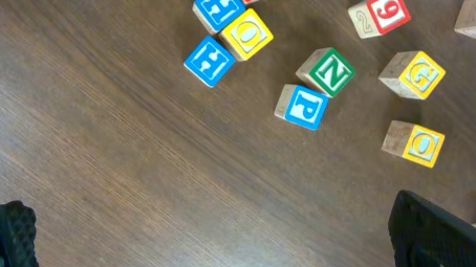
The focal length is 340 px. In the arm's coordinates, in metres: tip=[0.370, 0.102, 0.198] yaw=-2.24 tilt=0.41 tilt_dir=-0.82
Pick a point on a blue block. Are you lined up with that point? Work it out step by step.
Blue block: pixel (212, 61)
Going straight down, the gripper lands at: (185, 126)
Offset right in the image ≈ 0.021 m
Offset up in the image ≈ 0.056 m
Image right, in the arm's axes = (cos(yaw), sin(yaw)) = (cos(-2.24), sin(-2.24)) = (-0.620, -0.784)
Image up, in the arm's axes = (-sin(yaw), cos(yaw)) = (0.784, -0.620)
Move = offset right × image right + offset up × image up = 0.021 × (-0.620, -0.784) + 0.056 × (0.784, -0.620) = (0.031, -0.051) m
New position = tip + move = (0.370, 0.102) + (0.031, -0.051) = (0.401, 0.051) m
Length of the move = √(0.031² + (-0.051)²) = 0.060 m
Lined up (within 0.02 m)? 0.060 ≥ 0.02, so no
